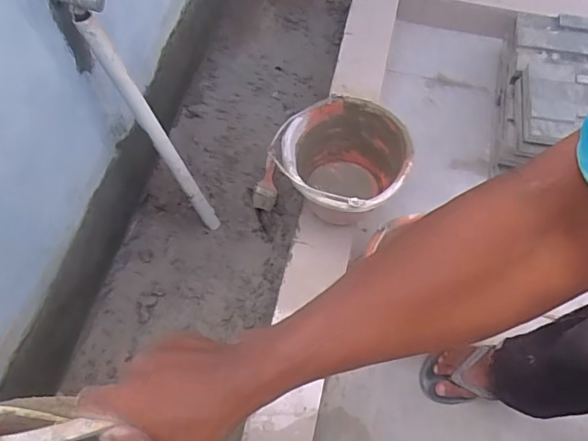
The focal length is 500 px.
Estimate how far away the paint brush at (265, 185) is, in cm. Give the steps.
Opposite edges: (269, 150), (263, 210)
True size across the line of sight ≈ 14.8 cm
Apparent size = sqrt((269 - 263)^2 + (210 - 150)^2) = 60 px
Depth = focal length * true size / apparent size = 500 * 14.8 / 60 = 123.3 cm
